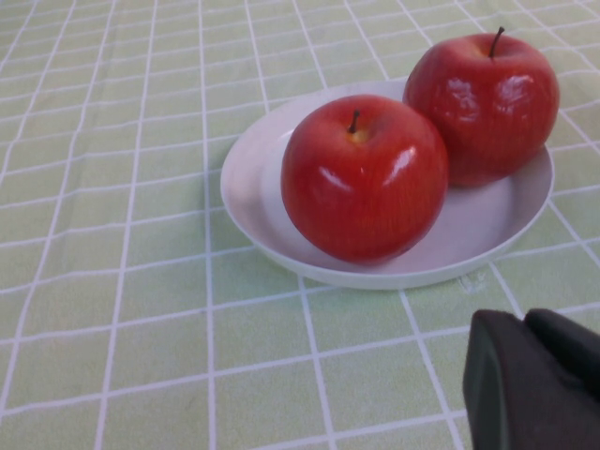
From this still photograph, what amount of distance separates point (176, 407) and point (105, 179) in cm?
19.2

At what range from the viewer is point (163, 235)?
33.5 cm

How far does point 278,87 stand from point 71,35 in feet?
0.864

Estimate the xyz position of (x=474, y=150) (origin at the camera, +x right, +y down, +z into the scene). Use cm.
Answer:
(9.1, -4.5, 29.3)

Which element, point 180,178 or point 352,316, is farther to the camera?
point 180,178

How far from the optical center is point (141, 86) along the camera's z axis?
0.480m

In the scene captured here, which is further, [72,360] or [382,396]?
[72,360]

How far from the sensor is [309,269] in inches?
10.87

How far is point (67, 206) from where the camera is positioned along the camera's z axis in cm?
36.6

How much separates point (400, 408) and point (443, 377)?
0.080ft

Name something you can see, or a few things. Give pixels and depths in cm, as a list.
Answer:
- white plate [254,187]: 35.1 cm

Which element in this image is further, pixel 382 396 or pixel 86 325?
pixel 86 325

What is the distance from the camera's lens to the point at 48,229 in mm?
351

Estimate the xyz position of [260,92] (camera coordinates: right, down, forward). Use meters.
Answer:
(-0.029, -0.115, 0.450)

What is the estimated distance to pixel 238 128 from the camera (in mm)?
413

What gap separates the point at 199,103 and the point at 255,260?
189 millimetres

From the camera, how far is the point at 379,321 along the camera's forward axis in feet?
0.891

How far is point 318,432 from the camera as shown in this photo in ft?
0.766
